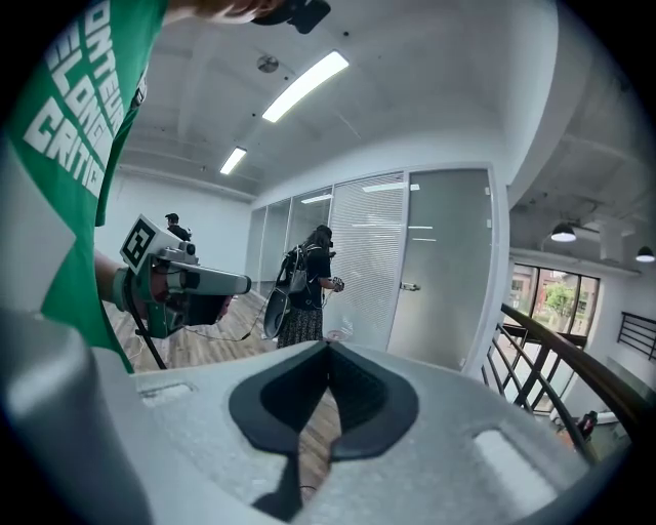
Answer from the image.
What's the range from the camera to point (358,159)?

about 192.9 centimetres

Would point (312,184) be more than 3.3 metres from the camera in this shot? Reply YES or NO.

NO

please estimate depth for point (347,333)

about 191.3 centimetres

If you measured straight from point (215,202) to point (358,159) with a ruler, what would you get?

about 390.5 centimetres

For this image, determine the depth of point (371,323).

about 171.8 centimetres

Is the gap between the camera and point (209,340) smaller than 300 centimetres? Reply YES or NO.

YES

